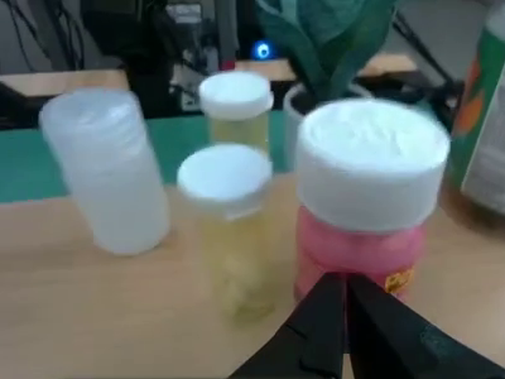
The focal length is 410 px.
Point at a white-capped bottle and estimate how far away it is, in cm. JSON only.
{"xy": [92, 120], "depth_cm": 14.3}
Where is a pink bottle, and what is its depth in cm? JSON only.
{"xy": [373, 147], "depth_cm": 9.6}
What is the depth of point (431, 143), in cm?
10.0
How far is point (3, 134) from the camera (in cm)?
47.7
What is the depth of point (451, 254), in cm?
17.8
